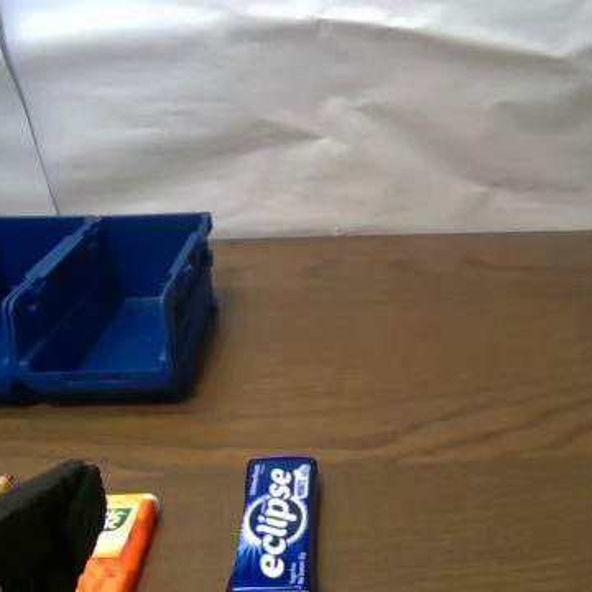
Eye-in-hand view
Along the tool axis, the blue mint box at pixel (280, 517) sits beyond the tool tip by 4 inches.
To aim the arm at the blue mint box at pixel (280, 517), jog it 2 inches to the left and 6 inches down.
